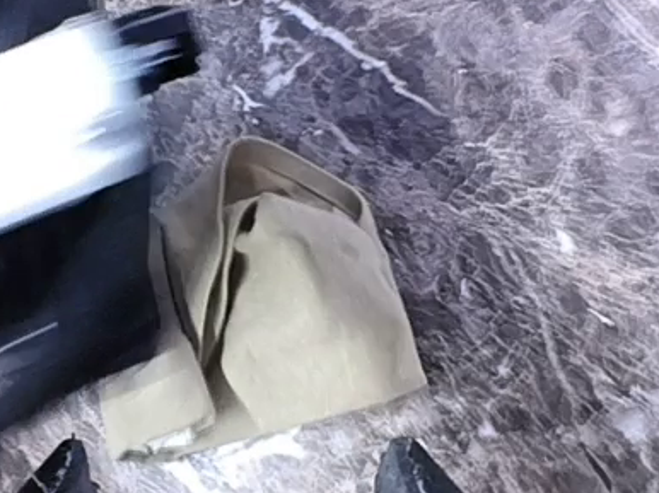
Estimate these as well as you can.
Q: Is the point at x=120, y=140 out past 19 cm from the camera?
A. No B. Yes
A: A
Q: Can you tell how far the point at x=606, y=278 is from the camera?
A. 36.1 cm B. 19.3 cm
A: B
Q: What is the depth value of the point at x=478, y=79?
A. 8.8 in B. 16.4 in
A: A
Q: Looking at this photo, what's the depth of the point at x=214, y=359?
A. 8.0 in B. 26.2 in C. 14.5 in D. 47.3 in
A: A
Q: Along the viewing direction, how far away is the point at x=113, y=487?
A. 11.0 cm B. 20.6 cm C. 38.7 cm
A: B
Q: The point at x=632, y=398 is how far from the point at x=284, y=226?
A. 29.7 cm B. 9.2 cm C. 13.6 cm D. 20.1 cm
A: C
